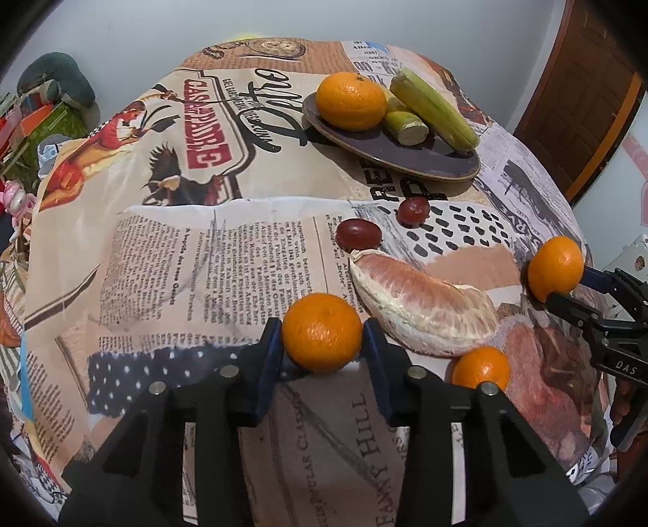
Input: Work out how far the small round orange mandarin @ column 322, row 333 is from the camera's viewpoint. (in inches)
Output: ~3.9 inches
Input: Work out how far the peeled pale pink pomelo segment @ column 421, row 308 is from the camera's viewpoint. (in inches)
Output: ~4.7 inches
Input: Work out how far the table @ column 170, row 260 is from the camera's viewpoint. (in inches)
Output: ~5.2 inches
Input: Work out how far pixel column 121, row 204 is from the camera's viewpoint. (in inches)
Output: ~5.8 inches
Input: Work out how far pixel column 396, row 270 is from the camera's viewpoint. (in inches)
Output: ~5.3 inches
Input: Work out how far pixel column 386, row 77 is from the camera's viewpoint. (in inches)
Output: ~13.9 inches
